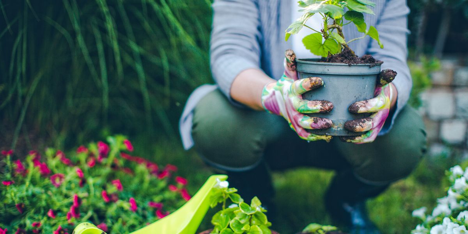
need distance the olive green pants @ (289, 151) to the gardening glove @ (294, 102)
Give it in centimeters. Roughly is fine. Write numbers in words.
Thirty-one centimetres
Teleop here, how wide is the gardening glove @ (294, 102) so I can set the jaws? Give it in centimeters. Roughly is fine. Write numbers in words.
Nine centimetres
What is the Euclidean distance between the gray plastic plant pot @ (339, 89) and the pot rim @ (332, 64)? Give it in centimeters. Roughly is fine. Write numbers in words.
Five centimetres
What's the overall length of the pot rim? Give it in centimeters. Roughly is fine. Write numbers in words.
Fourteen centimetres
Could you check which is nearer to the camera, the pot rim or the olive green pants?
The pot rim
